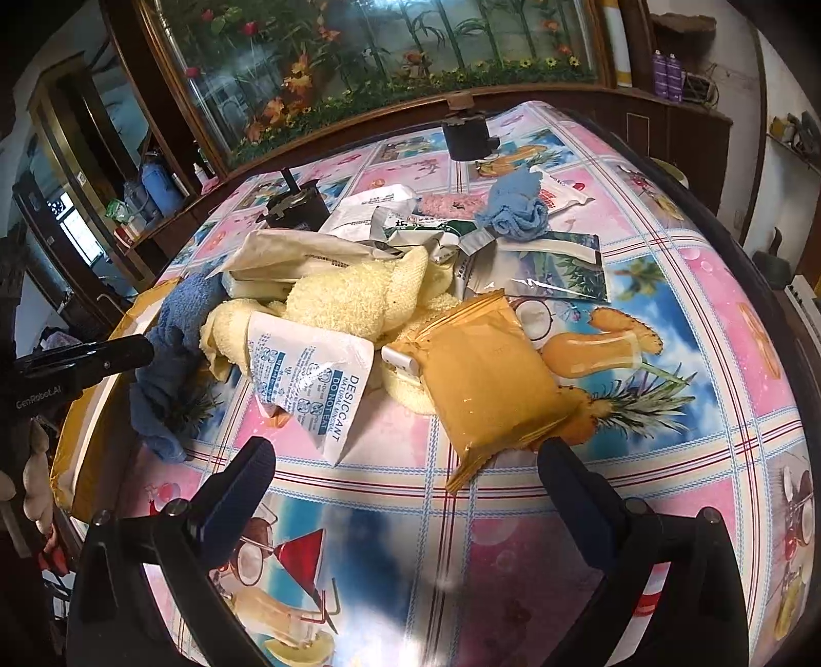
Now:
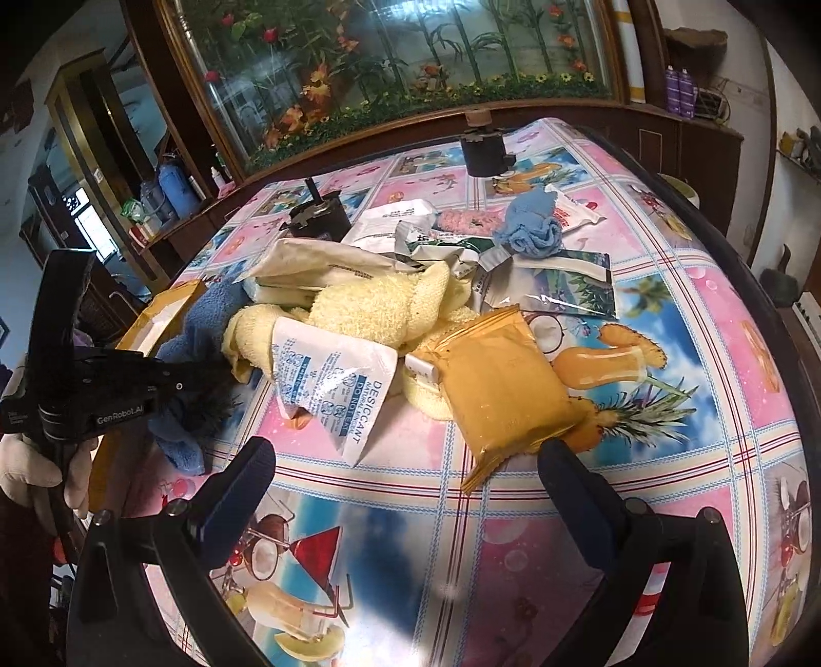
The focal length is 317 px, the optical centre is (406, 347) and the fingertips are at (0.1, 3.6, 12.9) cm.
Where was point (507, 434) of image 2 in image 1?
[494, 428]
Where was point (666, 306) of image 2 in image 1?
[660, 288]
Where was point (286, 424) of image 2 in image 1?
[267, 423]
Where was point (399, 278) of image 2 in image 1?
[375, 265]
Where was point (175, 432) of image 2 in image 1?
[161, 433]
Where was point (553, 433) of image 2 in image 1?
[543, 426]
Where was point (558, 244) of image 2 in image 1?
[544, 226]
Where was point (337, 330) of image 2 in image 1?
[312, 323]
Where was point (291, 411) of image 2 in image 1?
[269, 410]
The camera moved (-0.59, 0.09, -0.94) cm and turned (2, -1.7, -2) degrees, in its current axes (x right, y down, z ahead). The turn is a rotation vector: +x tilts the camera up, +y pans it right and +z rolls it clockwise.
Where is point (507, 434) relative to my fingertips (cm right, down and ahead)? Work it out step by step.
Same point in image 1: (494, 428)
Lens distortion: small
Corrected for the turn = (494, 428) rotated by (-2, 1.7, 2) degrees = (502, 444)
Shift in y = 444 - 434 = 10 px
Pixels from centre = 444 - 347 = 97 px
Depth = (focal length * move down - pixels from centre * move ahead) / shift = (317 * 0.09 - 97 * (-0.94)) / 10 = (28.53 - (-91.18)) / 10 = 119.71 / 10 = 12.0 cm
Right of the camera ≈ 4.1 cm
Down from the camera ≈ 3.5 cm
From the fingertips = (right, down, depth) - fingertips = (4.1, 3.5, 12.0) - (0.1, 3.6, 12.9) = (4.0, -0.1, -0.9) cm
Between the fingers? maybe
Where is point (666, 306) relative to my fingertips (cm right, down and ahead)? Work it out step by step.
Same point in image 1: (660, 288)
Lens distortion: too large to triangulate
Depth ≈ 15.0 cm
Right of the camera ≈ 16.6 cm
Down from the camera ≈ -2.6 cm
From the fingertips = (right, down, depth) - fingertips = (16.6, -2.6, 15.0) - (0.1, 3.6, 12.9) = (16.5, -6.2, 2.1) cm
Between the fingers? no
